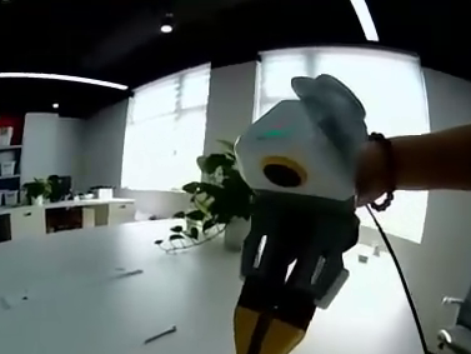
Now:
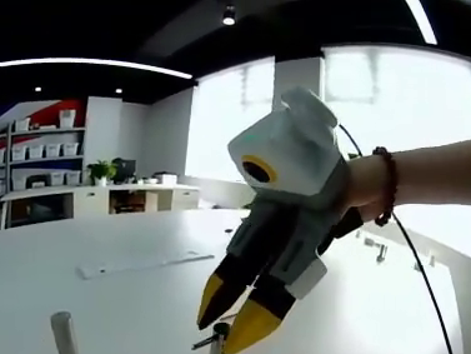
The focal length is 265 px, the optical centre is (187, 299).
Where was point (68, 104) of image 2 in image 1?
[5, 121]
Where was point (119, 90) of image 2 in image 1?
[55, 105]
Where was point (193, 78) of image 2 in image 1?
[128, 89]
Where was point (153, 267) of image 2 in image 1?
[77, 288]
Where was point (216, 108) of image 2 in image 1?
[151, 118]
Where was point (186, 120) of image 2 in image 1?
[121, 132]
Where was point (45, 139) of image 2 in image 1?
out of view
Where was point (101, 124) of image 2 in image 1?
[38, 140]
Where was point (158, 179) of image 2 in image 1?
[94, 194]
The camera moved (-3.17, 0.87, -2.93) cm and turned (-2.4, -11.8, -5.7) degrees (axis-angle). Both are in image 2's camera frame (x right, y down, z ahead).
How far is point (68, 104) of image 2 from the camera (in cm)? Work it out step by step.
In image 1: (5, 121)
Lens distortion: too large to triangulate
Depth: about 381.1 cm
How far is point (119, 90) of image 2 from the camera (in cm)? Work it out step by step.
In image 1: (55, 105)
Lens distortion: too large to triangulate
Depth: about 415.3 cm
